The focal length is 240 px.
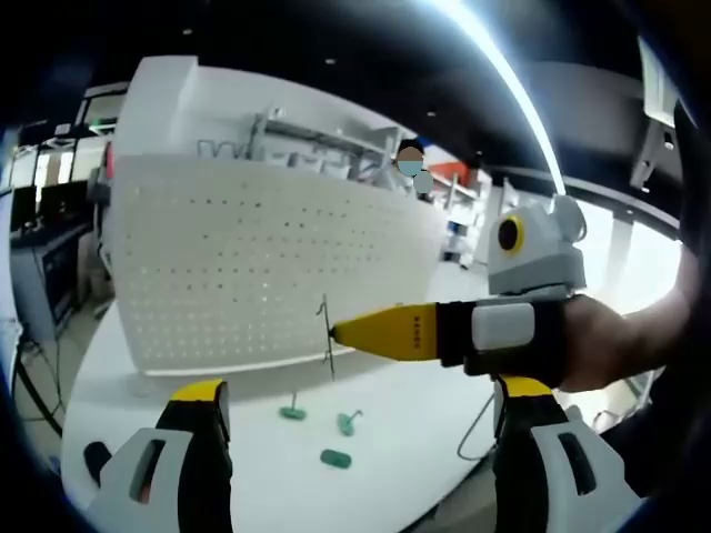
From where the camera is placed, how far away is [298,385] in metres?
0.396

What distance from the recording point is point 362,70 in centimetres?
200.4

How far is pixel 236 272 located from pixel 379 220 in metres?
0.284

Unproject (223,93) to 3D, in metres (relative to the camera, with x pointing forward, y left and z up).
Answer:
(1.783, 1.537, 2.016)

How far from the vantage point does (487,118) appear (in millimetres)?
2467

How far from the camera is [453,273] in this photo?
1716 millimetres

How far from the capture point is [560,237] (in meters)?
0.112

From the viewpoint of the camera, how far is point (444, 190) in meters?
3.665

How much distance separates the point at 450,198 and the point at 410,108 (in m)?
1.541

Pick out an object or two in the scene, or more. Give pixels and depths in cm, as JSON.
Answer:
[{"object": "white perforated mounting plate", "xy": [257, 267], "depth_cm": 35.1}, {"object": "white table", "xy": [422, 433], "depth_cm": 32.6}]

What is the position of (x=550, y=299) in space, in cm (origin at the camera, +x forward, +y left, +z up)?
(9.4, -10.2, -1.5)

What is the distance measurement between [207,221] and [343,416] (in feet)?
1.221

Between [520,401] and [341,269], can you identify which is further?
[341,269]

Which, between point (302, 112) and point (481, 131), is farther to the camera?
point (481, 131)

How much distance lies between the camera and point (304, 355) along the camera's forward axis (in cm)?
46.9

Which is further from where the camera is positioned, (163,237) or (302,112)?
(302,112)

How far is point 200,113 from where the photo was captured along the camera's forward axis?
1.726 meters

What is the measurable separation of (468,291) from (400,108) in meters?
2.834
